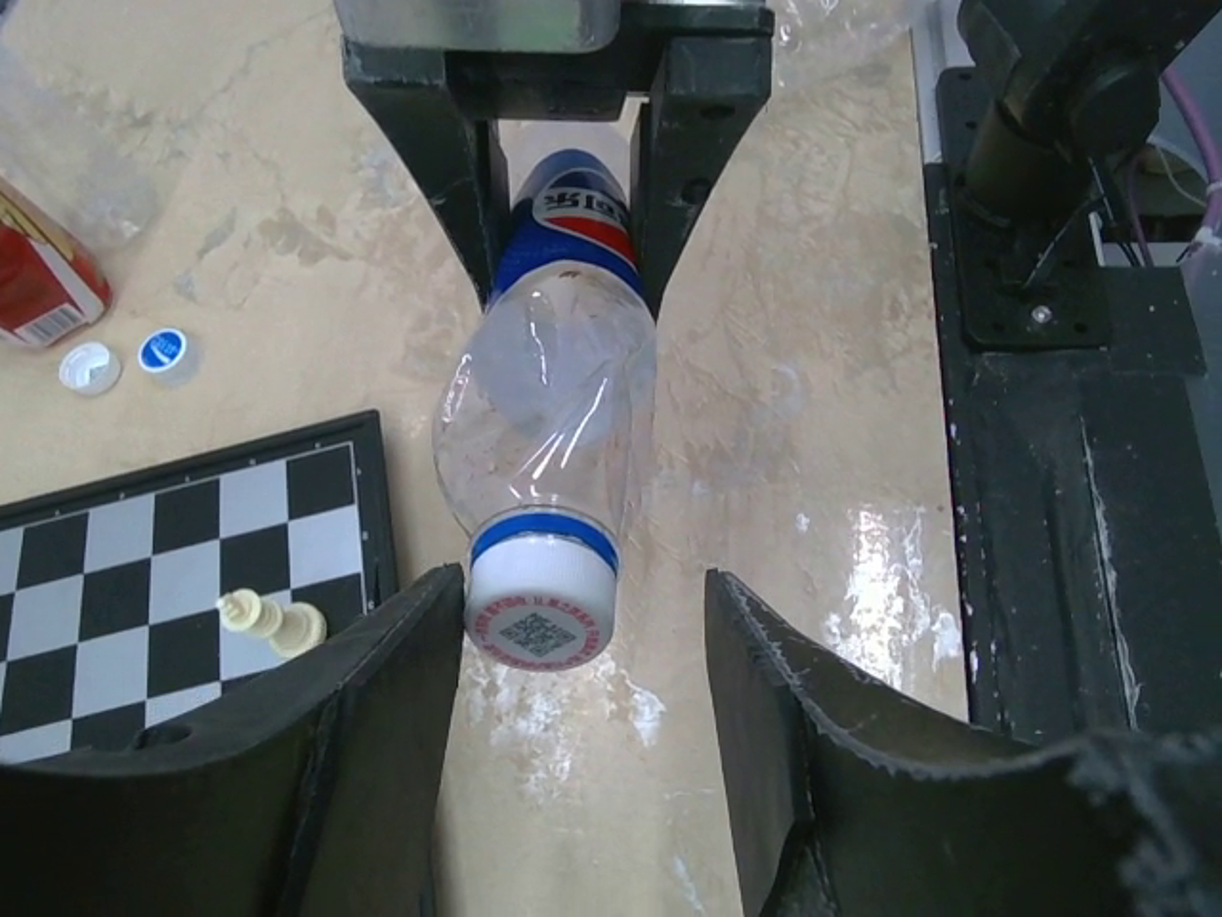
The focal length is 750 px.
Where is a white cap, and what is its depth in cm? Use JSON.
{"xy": [541, 600], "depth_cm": 13.5}
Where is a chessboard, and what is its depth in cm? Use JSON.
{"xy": [117, 568], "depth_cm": 36.7}
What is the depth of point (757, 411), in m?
0.39
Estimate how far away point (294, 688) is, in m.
0.09
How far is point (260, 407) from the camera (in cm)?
42.1
